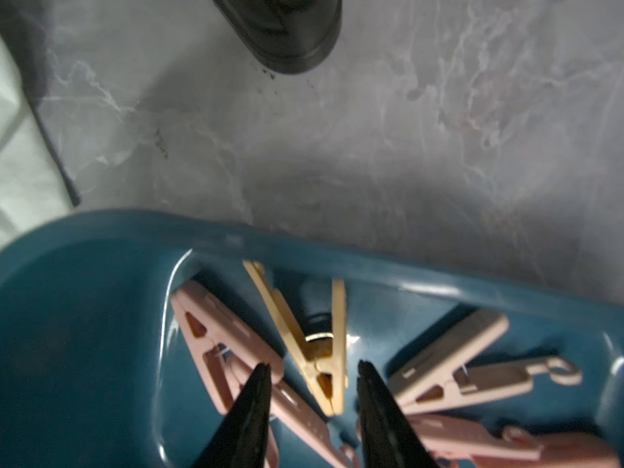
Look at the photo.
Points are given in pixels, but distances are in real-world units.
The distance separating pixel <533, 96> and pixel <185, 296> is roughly 15.9 centimeters.
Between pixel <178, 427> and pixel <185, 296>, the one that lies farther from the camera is pixel <178, 427>.
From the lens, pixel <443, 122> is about 10.6 centimeters away.
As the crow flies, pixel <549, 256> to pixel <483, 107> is 6.5 centimeters.
